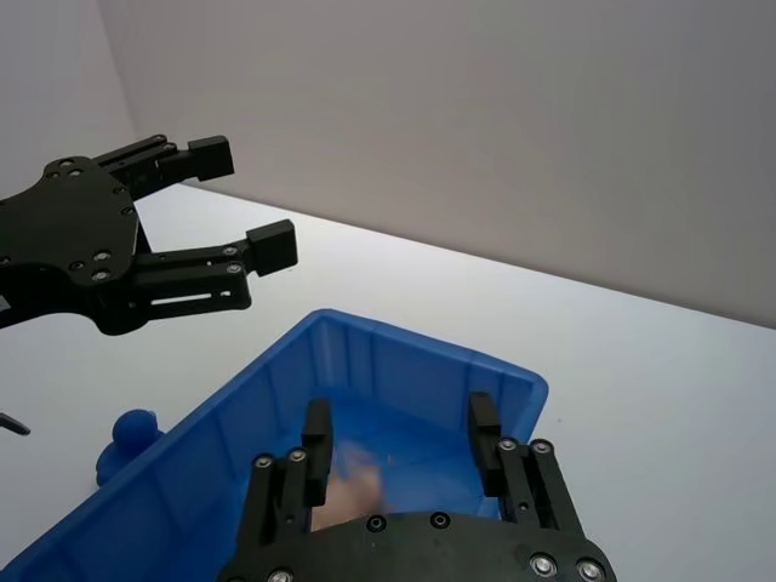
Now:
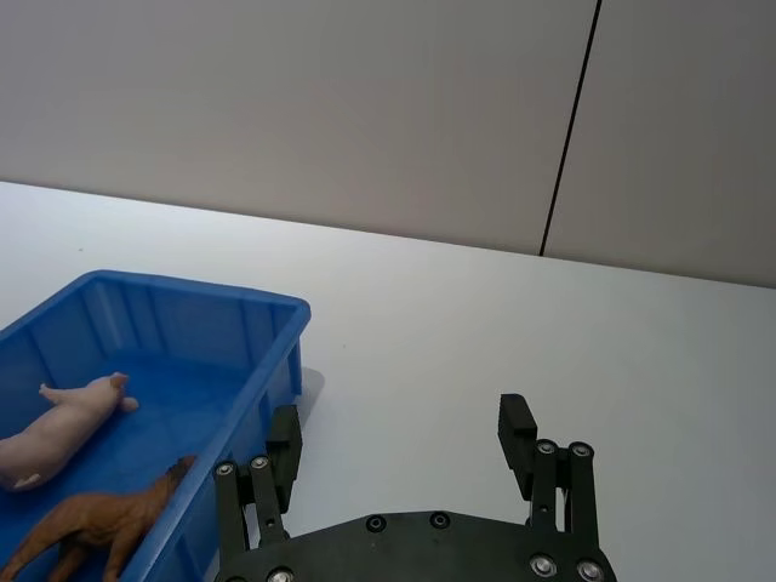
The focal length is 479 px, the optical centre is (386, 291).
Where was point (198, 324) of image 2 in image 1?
[415, 377]
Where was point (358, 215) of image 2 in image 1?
[565, 259]
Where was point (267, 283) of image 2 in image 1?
[469, 328]
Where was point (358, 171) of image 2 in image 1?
[574, 213]
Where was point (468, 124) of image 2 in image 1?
[729, 171]
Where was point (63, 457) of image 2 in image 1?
hidden
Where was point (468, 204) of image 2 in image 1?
[709, 262]
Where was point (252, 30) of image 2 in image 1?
[482, 62]
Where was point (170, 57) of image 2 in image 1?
[392, 88]
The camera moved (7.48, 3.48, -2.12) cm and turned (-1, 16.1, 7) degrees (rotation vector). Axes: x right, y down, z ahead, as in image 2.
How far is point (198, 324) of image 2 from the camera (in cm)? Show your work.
Match in image 1: (415, 377)
Lens distortion: small
Corrected for the turn = (415, 377) rotated by (1, -16.1, -7) degrees = (289, 374)
Disparity in x = 289 − 198 = 91 px
Pixels from centre = 289 − 386 = -97 px
Depth = (focal length × move right − pixels from centre × move ahead) / disparity = (479 × 7.48 − (-97) × (-2.12)) / 91 = (3582.92 − 205.64) / 91 = 3377.28 / 91 = 37.1 cm
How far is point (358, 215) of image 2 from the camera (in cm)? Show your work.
Match in image 1: (565, 259)
Lens distortion: small
Corrected for the turn = (565, 259) rotated by (1, -16.1, -7) degrees = (418, 240)
Disparity in x = 418 − 358 = 60 px
Pixels from centre = 418 − 386 = 32 px
Depth = (focal length × move right − pixels from centre × move ahead) / disparity = (479 × 7.48 − 32 × (-2.12)) / 60 = (3582.92 − (-67.84)) / 60 = 3650.76 / 60 = 60.8 cm
